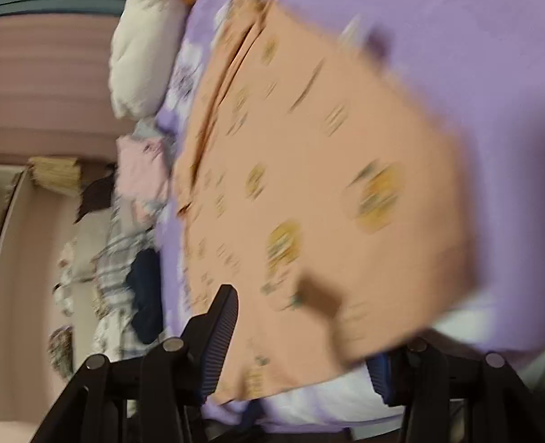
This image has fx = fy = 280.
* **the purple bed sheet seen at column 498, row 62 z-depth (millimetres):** 55
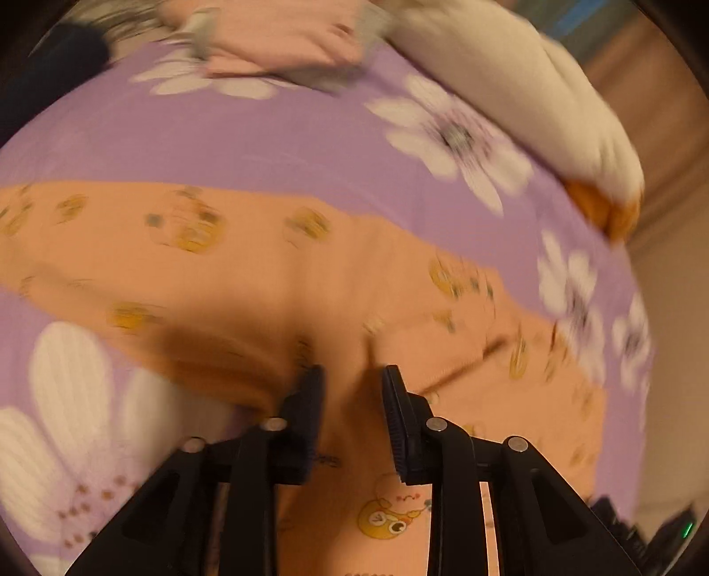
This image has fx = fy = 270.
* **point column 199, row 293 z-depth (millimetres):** 109
